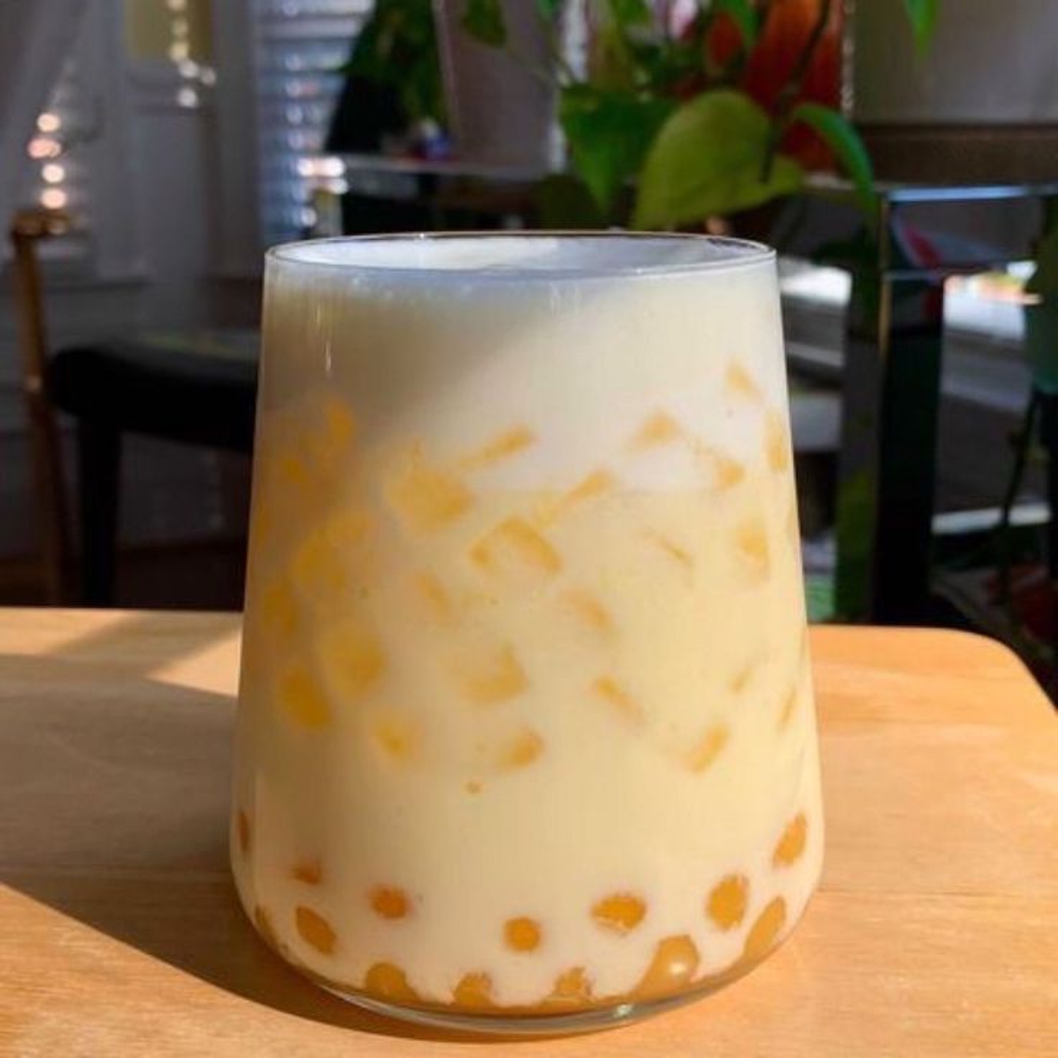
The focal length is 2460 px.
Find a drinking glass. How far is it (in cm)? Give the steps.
Pixel: (525, 630)
Endpoints: (519, 239), (525, 1027)
Size in the image = √((525 - 519)² + (1027 - 239)²) = 788 px
Actual size ≈ 11.0 cm
Depth = focal length × actual size / size in the image = 2460 × 11.0 / 788 = 34.3 cm
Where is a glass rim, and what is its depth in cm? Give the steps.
Pixel: (528, 272)
Endpoints: (265, 259), (774, 255)
Size in the image = √((774 - 265)² + (259 - 255)²) = 509 px
Actual size ≈ 7.1 cm
Depth = focal length × actual size / size in the image = 2460 × 7.1 / 509 = 34.3 cm
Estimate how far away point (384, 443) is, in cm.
33.7
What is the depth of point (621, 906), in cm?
34.4
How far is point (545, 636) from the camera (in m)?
0.34
